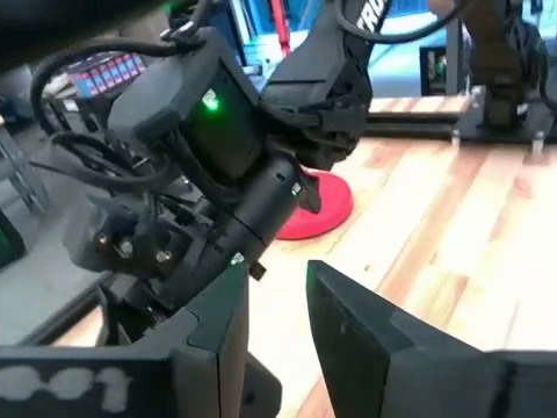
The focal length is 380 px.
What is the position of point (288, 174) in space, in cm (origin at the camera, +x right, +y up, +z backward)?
(0.6, 2.1, -23.5)

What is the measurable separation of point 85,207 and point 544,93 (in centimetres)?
61.7

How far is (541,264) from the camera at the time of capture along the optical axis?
405 millimetres

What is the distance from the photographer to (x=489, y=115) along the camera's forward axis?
60.7cm

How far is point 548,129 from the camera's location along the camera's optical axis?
570mm

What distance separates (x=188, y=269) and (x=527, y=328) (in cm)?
31.5

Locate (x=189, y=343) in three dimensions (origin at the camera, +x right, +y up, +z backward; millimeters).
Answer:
(-15, -22, -60)

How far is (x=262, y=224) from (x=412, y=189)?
0.397 metres

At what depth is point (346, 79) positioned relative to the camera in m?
0.253

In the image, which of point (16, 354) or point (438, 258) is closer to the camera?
point (16, 354)

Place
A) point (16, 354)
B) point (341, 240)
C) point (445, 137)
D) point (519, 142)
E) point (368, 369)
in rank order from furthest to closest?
point (445, 137)
point (519, 142)
point (341, 240)
point (368, 369)
point (16, 354)

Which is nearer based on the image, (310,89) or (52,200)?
(310,89)

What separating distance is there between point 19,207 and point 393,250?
3.352m

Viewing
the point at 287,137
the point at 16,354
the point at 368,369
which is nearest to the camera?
the point at 16,354

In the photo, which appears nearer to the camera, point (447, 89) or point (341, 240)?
point (341, 240)

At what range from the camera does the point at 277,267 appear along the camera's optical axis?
1.608ft

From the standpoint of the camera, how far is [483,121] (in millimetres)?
628

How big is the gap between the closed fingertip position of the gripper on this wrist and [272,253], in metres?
0.408

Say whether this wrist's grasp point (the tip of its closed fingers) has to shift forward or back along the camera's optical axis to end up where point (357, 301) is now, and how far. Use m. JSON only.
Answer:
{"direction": "back", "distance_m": 0.030}

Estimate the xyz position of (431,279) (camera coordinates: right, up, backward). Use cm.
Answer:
(16.4, -7.6, -42.0)

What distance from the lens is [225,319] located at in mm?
69

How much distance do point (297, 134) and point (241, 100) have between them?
4.5cm

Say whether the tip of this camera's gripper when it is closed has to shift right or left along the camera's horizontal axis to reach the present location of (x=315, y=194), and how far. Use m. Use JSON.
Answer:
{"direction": "right", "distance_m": 0.025}

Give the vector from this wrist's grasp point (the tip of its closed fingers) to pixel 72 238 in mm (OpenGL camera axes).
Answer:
(-105, 5, -71)

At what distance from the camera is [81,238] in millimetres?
173

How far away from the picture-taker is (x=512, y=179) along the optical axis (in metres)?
0.533

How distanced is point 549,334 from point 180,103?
0.360 m
